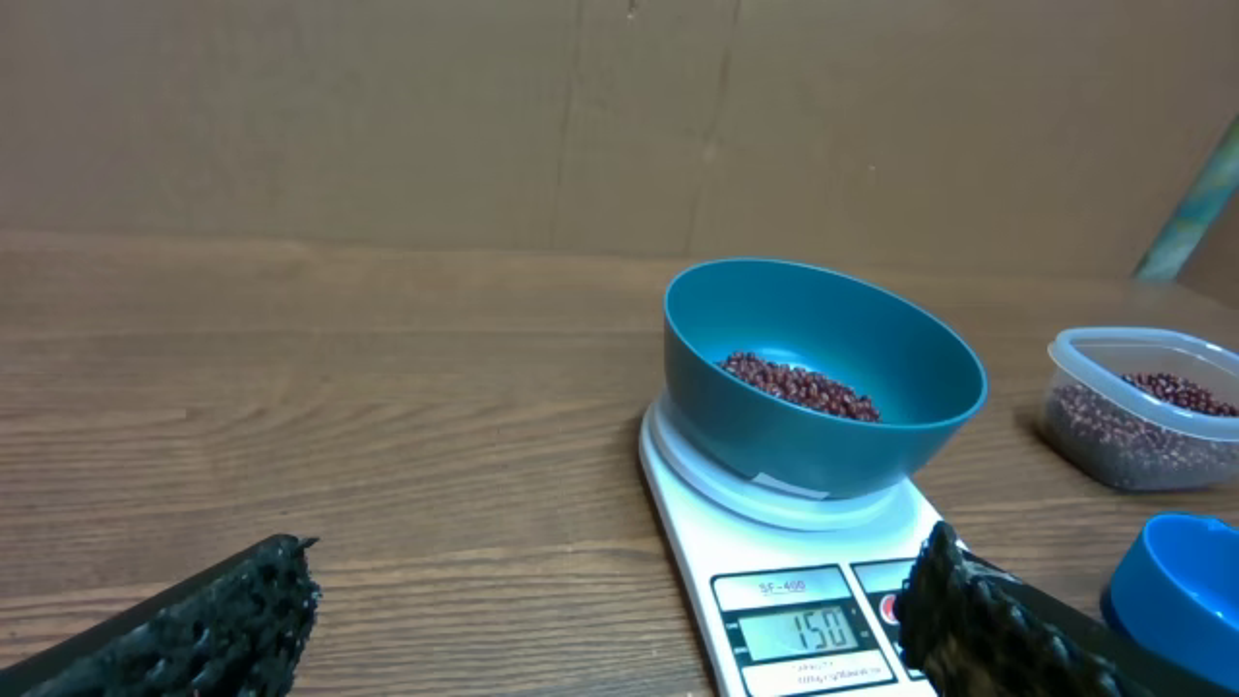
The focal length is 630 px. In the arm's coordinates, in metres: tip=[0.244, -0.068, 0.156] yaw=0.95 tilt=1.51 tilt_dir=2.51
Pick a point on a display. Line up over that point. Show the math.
Display: pixel (798, 632)
Where the gripper would land: below the picture
Offset right in the picture ≈ 0.102 m
Offset up in the picture ≈ 0.108 m
Picture right, in the arm's axes = (cos(yaw), sin(yaw)) = (cos(0.95), sin(0.95)) = (0.582, 0.813)
Picture up, in the arm's axes = (-sin(yaw), cos(yaw)) = (-0.813, 0.582)
Move = offset right · picture right + offset up · picture up = 0.102 · (0.582, 0.813) + 0.108 · (-0.813, 0.582) = (-0.028, 0.146) m
New position = tip + move = (0.244, -0.068) + (-0.028, 0.146) = (0.216, 0.078) m
Length of the move = √((-0.028)² + 0.146²) = 0.149 m
Lined up before moving (within 0.02 m)? 0.149 ≥ 0.02, so no
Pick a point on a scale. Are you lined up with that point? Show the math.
Scale: pixel (794, 560)
Where the gripper would land: below the picture
Offset right in the picture ≈ 0.108 m
Offset up in the picture ≈ 0.143 m
Picture right, in the arm's axes = (cos(yaw), sin(yaw)) = (cos(0.95), sin(0.95)) = (0.582, 0.813)
Picture up, in the arm's axes = (-sin(yaw), cos(yaw)) = (-0.813, 0.582)
Move = offset right · picture right + offset up · picture up = 0.108 · (0.582, 0.813) + 0.143 · (-0.813, 0.582) = (-0.053, 0.171) m
New position = tip + move = (0.244, -0.068) + (-0.053, 0.171) = (0.191, 0.103) m
Length of the move = √((-0.053)² + 0.171²) = 0.179 m
Lined up (within 0.02 m)? 0.179 ≥ 0.02, so no
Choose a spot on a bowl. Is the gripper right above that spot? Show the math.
Bowl: pixel (785, 310)
Where the gripper would land: below the picture
Offset right in the picture ≈ 0.121 m
Offset up in the picture ≈ 0.302 m
Picture right, in the arm's axes = (cos(yaw), sin(yaw)) = (cos(0.95), sin(0.95)) = (0.582, 0.813)
Picture up, in the arm's axes = (-sin(yaw), cos(yaw)) = (-0.813, 0.582)
Move = offset right · picture right + offset up · picture up = 0.121 · (0.582, 0.813) + 0.302 · (-0.813, 0.582) = (-0.175, 0.274) m
New position = tip + move = (0.244, -0.068) + (-0.175, 0.274) = (0.069, 0.206) m
Length of the move = √((-0.175)² + 0.274²) = 0.325 m
Lined up (within 0.02 m)? 0.325 ≥ 0.02, so no
